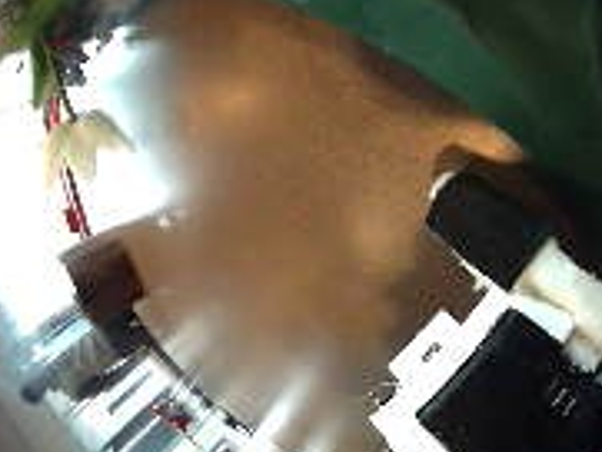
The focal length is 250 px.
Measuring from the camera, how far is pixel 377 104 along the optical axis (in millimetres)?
61

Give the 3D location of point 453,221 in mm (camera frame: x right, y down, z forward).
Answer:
(32, -1, 47)

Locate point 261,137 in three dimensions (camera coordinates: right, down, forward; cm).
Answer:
(-1.5, -3.2, 8.9)

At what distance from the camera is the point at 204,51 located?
90 millimetres

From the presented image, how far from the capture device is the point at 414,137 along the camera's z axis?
5.8cm

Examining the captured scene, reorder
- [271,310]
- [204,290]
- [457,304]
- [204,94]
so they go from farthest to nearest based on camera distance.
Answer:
[204,290] > [271,310] > [204,94] > [457,304]

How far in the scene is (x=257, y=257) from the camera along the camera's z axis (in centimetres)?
12.0

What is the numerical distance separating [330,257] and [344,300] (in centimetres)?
2.0

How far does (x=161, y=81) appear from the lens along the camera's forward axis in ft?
0.38

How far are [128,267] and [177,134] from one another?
0.28 m

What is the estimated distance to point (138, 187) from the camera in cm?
18.6

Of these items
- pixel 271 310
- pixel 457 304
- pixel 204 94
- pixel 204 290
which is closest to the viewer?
pixel 457 304

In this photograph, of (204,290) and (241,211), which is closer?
(241,211)

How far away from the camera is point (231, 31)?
0.08 m

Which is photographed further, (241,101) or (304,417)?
(304,417)

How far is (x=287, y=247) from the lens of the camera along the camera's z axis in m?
0.10

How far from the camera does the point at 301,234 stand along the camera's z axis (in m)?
0.10

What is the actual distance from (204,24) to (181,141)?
57mm

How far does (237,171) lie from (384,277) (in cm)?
7.1

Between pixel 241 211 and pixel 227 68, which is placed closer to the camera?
pixel 227 68

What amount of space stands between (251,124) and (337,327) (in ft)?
0.30

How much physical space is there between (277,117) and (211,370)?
327mm

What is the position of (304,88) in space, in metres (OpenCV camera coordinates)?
(0.000, -0.042, 0.071)
